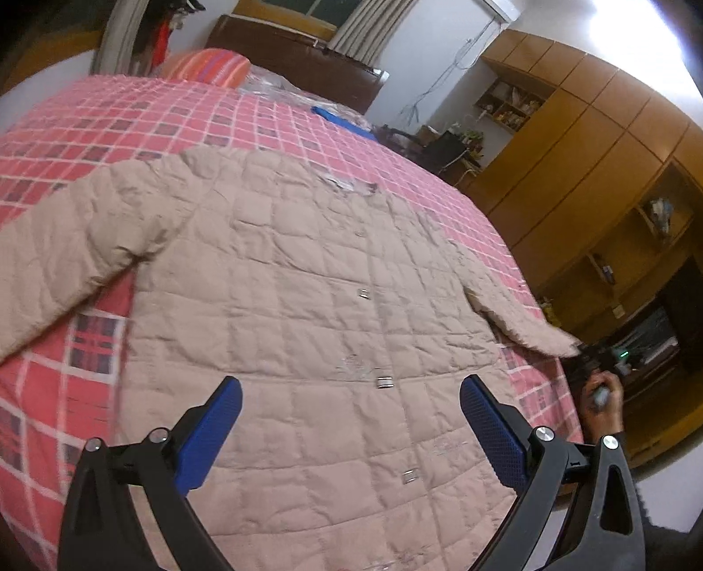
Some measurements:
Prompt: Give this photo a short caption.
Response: Gripper above a jacket on a bed

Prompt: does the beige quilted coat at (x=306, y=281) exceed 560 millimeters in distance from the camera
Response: No.

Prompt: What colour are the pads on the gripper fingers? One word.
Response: Blue

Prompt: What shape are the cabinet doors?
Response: The cabinet doors are rectangular.

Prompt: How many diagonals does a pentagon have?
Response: A pentagon has five diagonals.

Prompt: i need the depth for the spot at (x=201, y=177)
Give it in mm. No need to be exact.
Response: 252 millimeters.

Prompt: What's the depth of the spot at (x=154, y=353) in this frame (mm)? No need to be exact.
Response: 139 millimeters.

